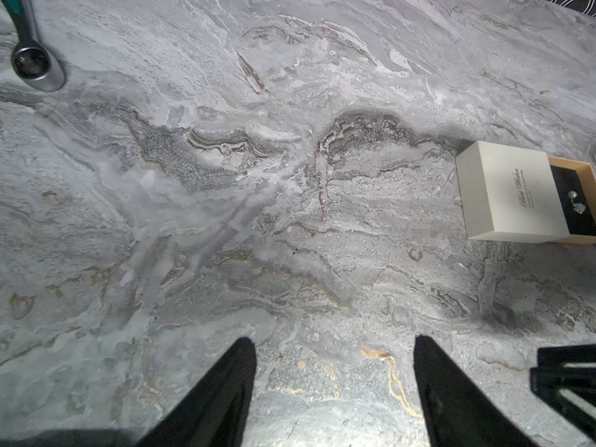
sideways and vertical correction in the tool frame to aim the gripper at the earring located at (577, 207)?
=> The alignment correction needed for the earring located at (577, 207) in the tool frame is 276 mm to the right and 36 mm down.
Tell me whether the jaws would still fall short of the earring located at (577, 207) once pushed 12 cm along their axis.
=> Yes
